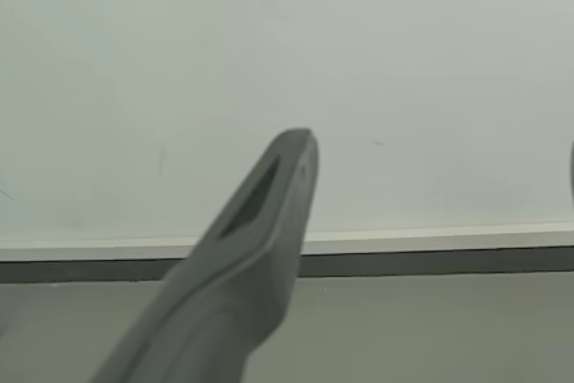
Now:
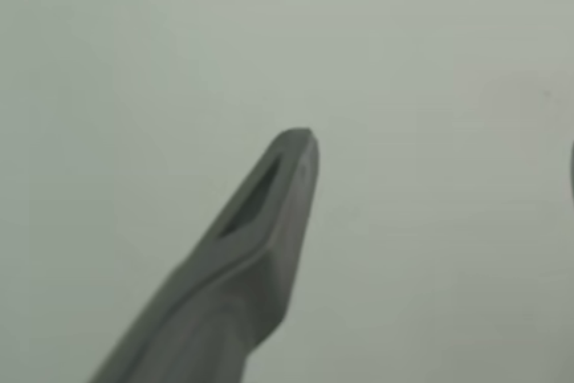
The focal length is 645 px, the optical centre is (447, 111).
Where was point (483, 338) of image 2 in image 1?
out of view
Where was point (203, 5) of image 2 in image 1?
out of view
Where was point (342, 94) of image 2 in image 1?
out of view
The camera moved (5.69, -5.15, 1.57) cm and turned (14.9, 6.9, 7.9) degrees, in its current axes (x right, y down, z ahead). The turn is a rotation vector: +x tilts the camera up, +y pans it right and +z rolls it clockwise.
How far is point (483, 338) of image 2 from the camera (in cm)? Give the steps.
Same point in image 1: out of view, so can't triangulate
Depth by eye ≈ 67.1 cm
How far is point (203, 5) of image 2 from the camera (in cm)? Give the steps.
Same point in image 1: out of view, so can't triangulate
Depth by eye ≈ 57.7 cm
